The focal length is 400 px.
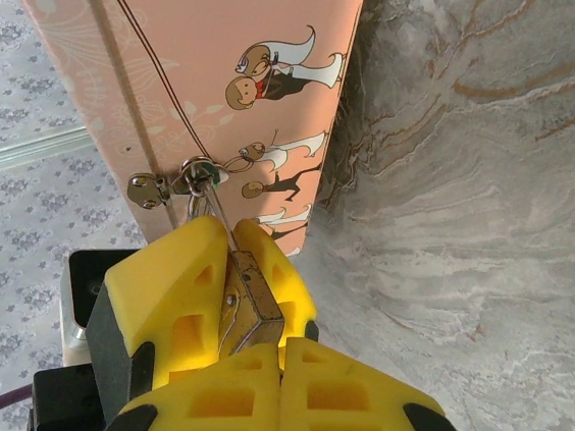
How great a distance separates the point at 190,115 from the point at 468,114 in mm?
84

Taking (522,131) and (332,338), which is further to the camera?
(332,338)

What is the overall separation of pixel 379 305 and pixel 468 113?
13.0 cm

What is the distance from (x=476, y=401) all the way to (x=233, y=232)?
124 millimetres

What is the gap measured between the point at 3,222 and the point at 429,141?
2.723 ft

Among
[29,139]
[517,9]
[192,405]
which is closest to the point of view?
[192,405]

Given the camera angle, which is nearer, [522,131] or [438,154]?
[522,131]

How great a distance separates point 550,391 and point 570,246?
5.3cm

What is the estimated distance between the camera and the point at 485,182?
0.393 ft

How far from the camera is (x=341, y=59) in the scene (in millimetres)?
128

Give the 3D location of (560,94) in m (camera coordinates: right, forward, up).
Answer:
(0.061, 0.090, 0.027)

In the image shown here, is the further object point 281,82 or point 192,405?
point 281,82

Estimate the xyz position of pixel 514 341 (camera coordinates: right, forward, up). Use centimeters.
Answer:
(7.4, 13.1, -4.1)

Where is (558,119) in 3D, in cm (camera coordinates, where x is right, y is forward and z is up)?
(6.2, 9.3, 2.2)

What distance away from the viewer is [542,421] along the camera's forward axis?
0.132 metres

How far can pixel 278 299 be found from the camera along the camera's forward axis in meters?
0.124

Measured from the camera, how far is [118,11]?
0.298 feet

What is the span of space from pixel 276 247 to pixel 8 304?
29.80 inches

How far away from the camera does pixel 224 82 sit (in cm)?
11.9

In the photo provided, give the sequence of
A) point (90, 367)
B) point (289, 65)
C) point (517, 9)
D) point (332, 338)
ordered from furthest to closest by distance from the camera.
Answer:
point (332, 338), point (90, 367), point (289, 65), point (517, 9)

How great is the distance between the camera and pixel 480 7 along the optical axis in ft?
0.330

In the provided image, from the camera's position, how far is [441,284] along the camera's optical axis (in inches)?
6.25

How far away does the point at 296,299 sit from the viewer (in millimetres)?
126
